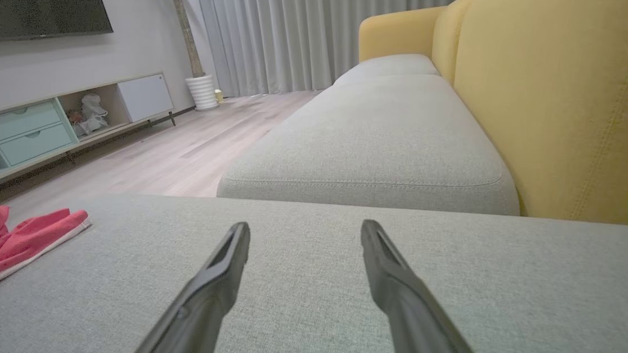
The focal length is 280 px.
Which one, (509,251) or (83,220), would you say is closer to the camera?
(509,251)

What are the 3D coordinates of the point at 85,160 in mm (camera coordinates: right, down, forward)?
(-1776, -128, 2060)

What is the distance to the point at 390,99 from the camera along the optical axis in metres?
0.837

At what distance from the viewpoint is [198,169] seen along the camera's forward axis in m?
1.573

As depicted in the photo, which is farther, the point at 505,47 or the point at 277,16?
the point at 277,16

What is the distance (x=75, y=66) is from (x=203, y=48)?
172.0 cm

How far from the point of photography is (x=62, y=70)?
6.786ft

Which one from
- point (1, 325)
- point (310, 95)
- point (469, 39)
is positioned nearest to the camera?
point (1, 325)

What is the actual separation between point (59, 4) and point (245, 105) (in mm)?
1754

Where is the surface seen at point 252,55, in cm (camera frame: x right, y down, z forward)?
(-81.2, -158.4, 377.9)

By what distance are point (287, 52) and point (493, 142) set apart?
3.454 metres

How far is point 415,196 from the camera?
0.441m

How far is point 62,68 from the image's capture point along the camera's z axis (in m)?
2.077

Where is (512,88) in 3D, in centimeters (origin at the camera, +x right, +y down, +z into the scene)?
(38.1, -16.9, 56.1)

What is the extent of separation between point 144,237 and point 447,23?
1.765 metres

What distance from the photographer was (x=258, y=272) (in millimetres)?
226

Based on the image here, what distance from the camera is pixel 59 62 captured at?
2.059 meters

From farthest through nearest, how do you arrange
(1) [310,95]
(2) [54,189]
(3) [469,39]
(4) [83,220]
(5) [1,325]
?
(1) [310,95]
(2) [54,189]
(3) [469,39]
(4) [83,220]
(5) [1,325]

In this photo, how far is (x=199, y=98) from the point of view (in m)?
3.359

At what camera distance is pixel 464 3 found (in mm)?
1323

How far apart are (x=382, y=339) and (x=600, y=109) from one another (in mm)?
374

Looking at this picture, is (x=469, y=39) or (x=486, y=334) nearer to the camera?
(x=486, y=334)

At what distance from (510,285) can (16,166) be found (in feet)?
7.677
